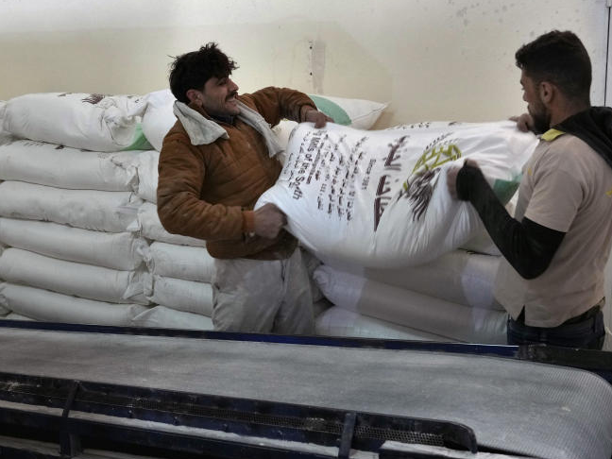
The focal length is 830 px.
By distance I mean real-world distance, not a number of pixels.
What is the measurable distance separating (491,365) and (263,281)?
81cm

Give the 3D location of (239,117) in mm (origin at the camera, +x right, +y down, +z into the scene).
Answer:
(-208, -350, 2572)

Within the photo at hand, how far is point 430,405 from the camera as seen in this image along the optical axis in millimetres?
1594

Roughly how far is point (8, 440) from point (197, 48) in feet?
7.30

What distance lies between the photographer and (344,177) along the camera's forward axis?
239 centimetres

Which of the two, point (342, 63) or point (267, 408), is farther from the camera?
point (342, 63)

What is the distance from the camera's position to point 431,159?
87.5 inches

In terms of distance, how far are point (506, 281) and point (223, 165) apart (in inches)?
35.2

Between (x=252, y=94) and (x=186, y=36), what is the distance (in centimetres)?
109

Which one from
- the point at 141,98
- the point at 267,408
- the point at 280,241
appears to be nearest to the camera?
the point at 267,408

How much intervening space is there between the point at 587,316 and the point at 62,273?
2.22m

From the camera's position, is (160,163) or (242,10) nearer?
(160,163)

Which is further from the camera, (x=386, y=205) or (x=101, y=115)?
(x=101, y=115)

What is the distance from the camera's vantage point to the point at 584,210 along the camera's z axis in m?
1.93

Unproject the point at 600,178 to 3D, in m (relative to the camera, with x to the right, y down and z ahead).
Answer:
(0.66, -0.12, 1.91)

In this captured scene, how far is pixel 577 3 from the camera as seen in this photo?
117 inches

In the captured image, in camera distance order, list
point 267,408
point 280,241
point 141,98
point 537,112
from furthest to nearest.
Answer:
1. point 141,98
2. point 280,241
3. point 537,112
4. point 267,408

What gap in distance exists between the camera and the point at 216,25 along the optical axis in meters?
3.62

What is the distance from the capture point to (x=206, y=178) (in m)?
2.49

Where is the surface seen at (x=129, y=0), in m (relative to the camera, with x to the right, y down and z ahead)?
(-0.83, -1.08, 3.84)

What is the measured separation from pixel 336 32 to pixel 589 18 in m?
0.96

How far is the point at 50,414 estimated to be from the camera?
5.86 ft

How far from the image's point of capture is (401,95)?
3269 millimetres
